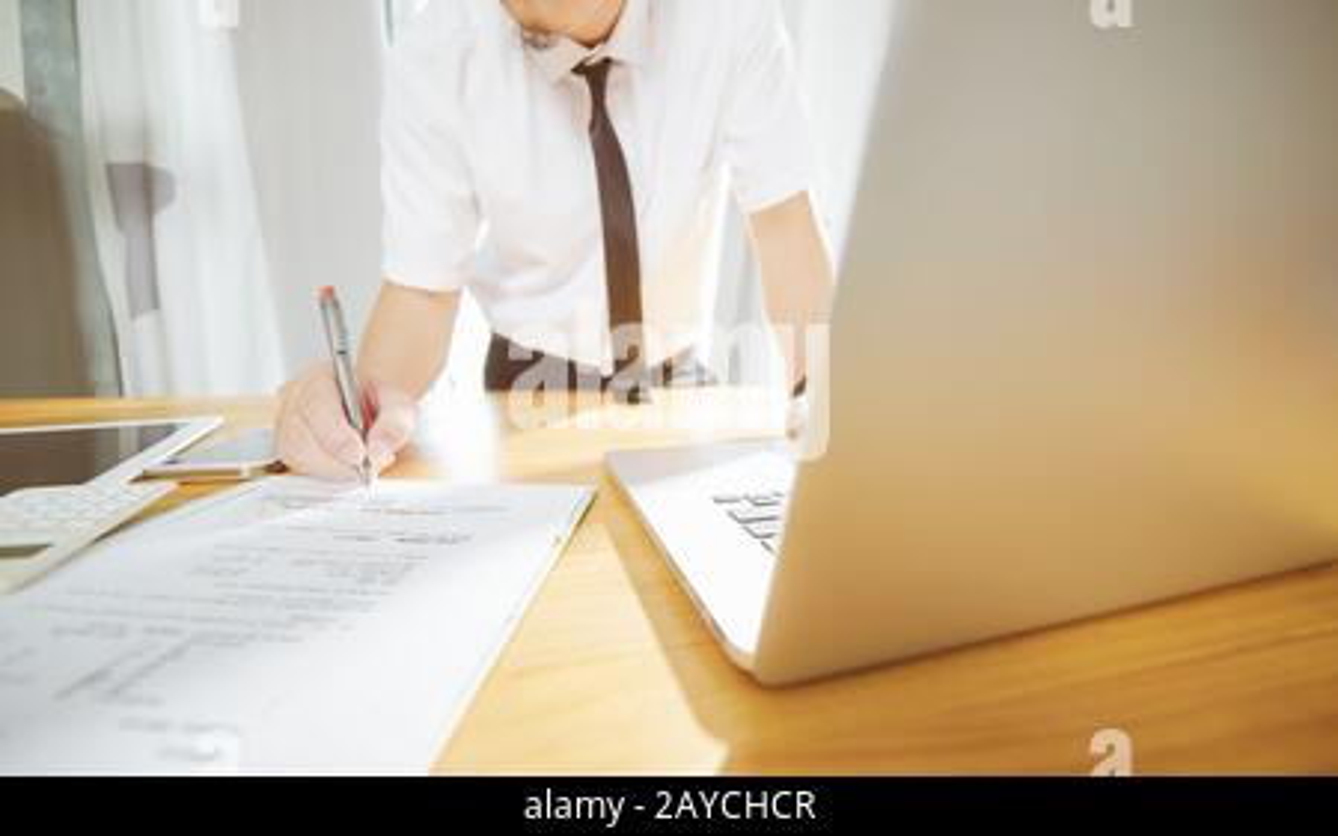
Measured across, the black pen at (346, 373) comes to 1.1 cm.
The z-distance from the camera to the black pen at (346, 373) is 62.5 cm.
The maximum extent of the black pen at (346, 373) is roughly 13.5 cm.
